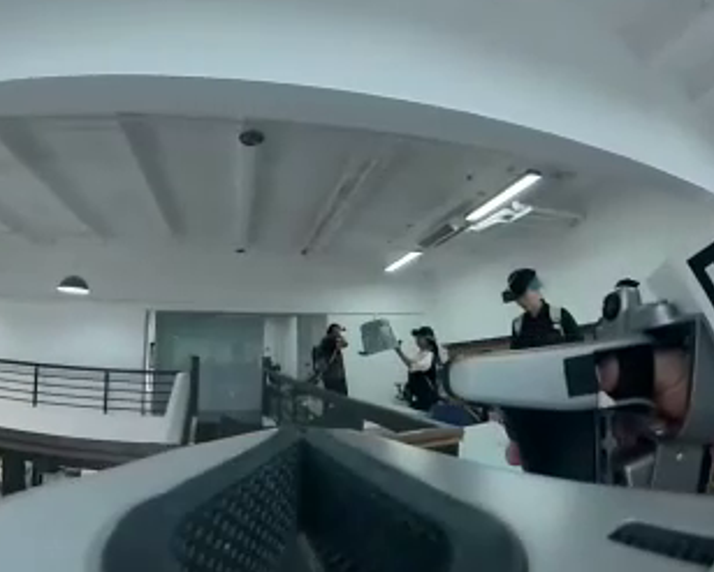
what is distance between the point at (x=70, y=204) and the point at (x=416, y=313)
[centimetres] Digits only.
649.1
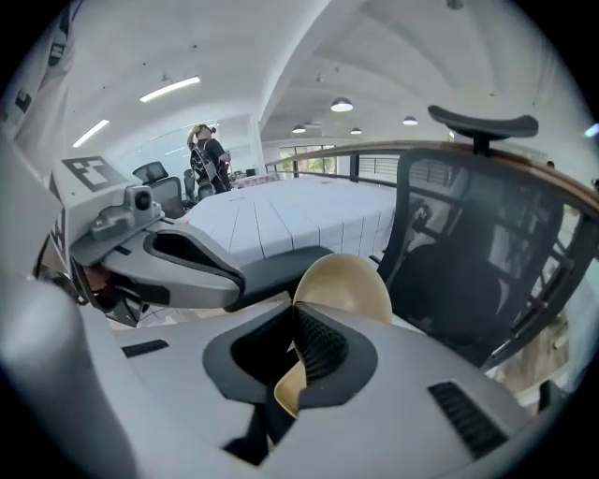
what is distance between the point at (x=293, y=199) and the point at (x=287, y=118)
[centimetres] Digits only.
605.7
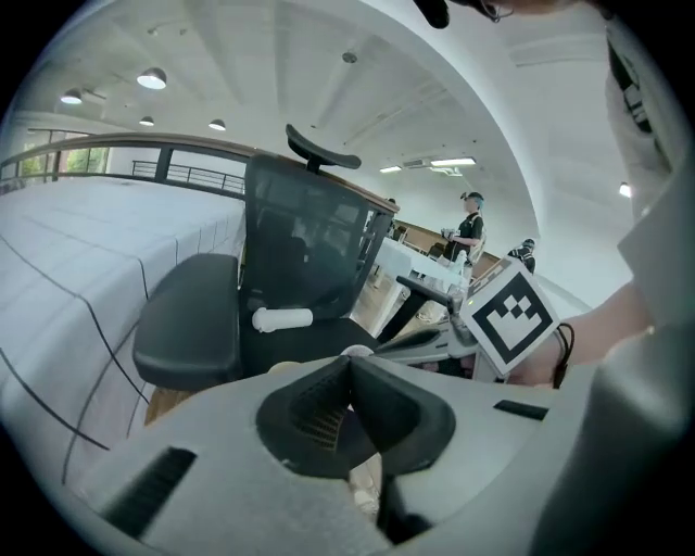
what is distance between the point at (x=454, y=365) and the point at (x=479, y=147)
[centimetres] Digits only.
460.9
